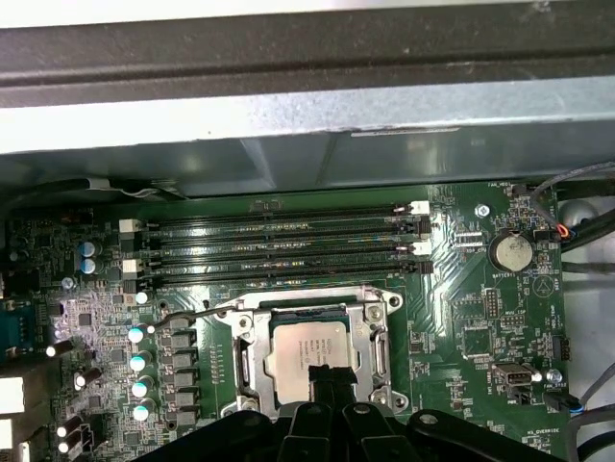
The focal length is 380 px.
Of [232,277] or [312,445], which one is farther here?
[232,277]

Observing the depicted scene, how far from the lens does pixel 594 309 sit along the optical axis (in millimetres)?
226

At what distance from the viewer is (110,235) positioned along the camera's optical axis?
0.206 meters

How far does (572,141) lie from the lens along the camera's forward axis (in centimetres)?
13.0

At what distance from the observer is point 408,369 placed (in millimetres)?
209

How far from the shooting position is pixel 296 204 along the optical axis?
207 mm

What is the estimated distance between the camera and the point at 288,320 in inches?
7.97

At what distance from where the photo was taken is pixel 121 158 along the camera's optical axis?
0.134m

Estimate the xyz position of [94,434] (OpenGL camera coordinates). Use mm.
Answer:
(-112, -104, -198)

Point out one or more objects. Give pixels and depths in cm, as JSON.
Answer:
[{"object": "cpu cover", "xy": [312, 301], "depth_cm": 20.6}]

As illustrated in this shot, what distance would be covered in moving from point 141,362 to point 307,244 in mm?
106

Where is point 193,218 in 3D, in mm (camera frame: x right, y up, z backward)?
(-62, 10, -206)

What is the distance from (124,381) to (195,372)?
0.131 feet

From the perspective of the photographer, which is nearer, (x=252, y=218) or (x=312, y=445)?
(x=312, y=445)

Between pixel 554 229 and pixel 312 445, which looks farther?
pixel 554 229

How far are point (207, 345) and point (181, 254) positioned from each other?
51 mm

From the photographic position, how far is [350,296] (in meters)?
0.206

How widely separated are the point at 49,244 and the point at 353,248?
16.5cm
